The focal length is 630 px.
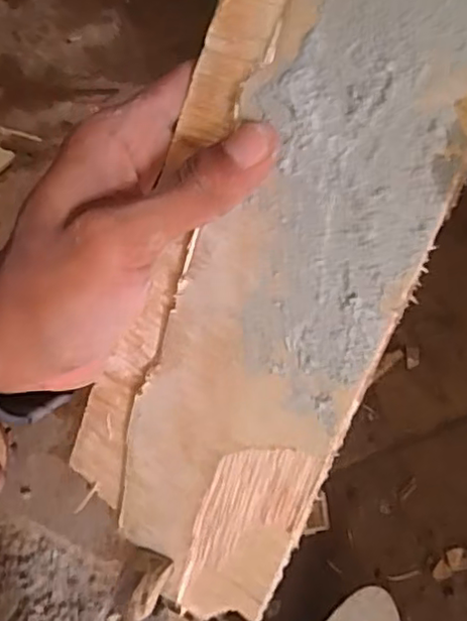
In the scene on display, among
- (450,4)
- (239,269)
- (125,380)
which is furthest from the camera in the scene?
(125,380)

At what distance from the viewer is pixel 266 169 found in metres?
0.18

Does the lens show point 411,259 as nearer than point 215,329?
Yes

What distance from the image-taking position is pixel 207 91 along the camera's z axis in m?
0.19

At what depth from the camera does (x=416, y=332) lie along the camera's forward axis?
1.425 feet

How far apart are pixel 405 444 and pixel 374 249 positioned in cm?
27.1

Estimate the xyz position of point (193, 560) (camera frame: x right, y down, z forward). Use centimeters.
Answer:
(-1.4, 8.4, 23.4)

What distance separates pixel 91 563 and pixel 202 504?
23.7cm

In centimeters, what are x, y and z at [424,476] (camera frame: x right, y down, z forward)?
(11.9, 10.0, 41.4)

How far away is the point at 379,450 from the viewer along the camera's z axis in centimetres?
41.9

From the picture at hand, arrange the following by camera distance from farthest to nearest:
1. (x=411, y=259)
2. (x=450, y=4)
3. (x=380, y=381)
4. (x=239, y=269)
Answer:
1. (x=380, y=381)
2. (x=239, y=269)
3. (x=411, y=259)
4. (x=450, y=4)

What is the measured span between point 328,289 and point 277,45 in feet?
0.24

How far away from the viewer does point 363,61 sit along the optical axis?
166 mm

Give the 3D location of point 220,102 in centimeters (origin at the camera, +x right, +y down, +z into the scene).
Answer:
(-0.4, -6.6, 19.1)

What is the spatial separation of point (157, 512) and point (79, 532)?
0.713 ft

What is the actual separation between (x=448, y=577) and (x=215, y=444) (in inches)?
9.76

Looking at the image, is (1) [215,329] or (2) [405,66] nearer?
(2) [405,66]

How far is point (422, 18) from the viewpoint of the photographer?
0.16m

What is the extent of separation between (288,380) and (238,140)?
75 millimetres

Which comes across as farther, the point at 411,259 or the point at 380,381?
the point at 380,381

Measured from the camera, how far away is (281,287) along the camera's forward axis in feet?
0.64

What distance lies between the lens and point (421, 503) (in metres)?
0.41

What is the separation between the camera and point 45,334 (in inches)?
7.34
